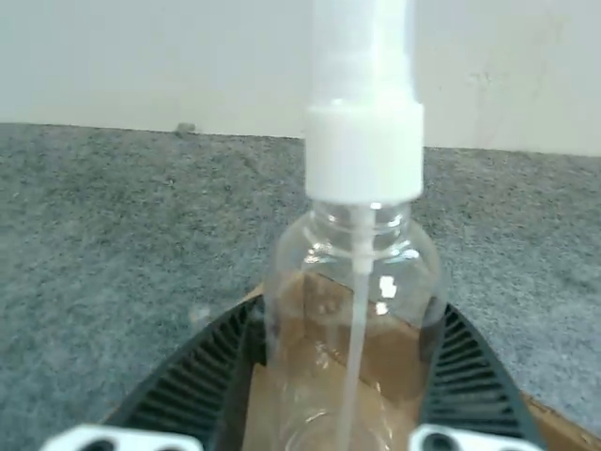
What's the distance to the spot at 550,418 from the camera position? 12.7 cm.
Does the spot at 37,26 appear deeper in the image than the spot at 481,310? Yes.
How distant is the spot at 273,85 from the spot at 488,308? 18.2 cm.
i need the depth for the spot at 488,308 20.5 cm.
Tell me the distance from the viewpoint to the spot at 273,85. 27.1 cm.
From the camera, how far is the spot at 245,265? 20.7 cm.
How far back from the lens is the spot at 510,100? 29.2 cm.
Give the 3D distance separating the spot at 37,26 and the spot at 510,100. 29.6 cm.
